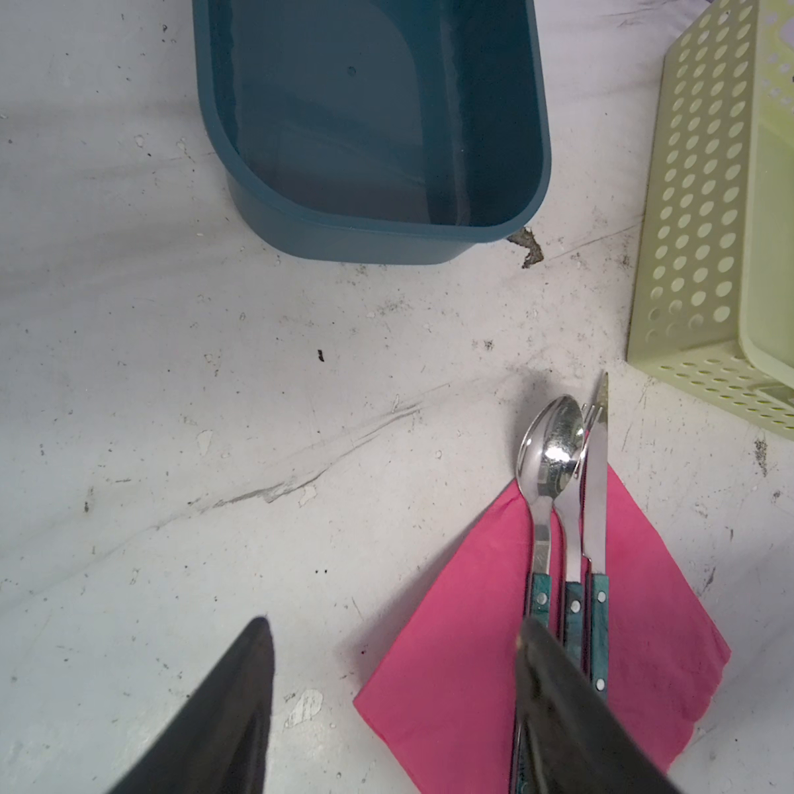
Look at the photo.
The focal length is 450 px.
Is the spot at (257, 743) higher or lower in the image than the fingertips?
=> lower
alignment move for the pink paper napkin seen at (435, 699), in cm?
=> 2.0 cm to the right; 14.8 cm down
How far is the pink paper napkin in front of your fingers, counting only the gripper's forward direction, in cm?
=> 7.7 cm
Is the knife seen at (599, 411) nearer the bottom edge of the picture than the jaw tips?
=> no
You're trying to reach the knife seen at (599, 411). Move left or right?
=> right
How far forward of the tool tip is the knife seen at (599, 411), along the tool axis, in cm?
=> 19.6 cm
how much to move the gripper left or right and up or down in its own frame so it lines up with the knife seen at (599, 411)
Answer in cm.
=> 13.5 cm to the right; 5.6 cm down
